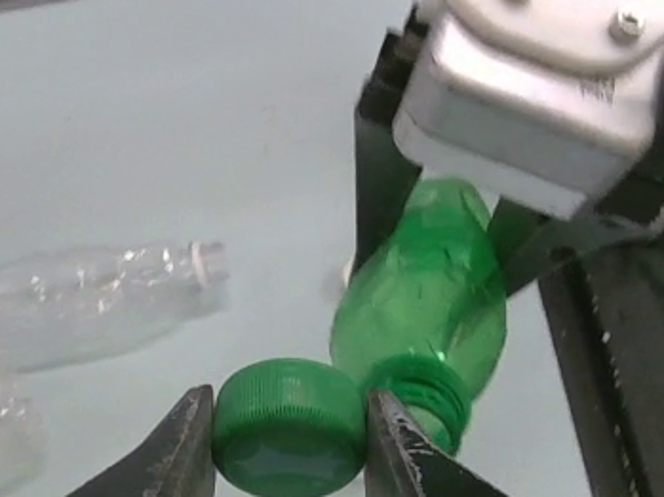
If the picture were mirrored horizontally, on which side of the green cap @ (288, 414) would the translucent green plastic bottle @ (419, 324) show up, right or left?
left
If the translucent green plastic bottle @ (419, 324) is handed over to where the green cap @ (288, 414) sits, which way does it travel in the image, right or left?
left
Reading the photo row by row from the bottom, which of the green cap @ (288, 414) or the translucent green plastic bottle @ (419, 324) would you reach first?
the green cap
